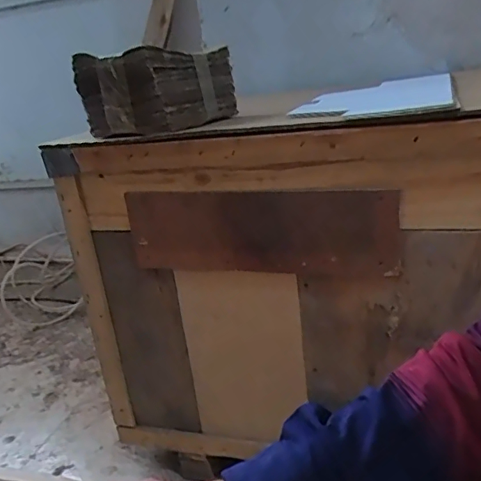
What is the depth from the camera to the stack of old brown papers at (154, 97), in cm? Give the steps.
Edge pixels: (80, 97), (233, 78)
Real span parallel to the image plane ~ 24.5 cm
Span in pixels = sqrt((233 - 80)**2 + (97 - 78)**2) = 154 px
Focal length ~ 510 px
Depth = focal length * real span / span in pixels = 510 * 24.5 / 154 = 81.1 cm
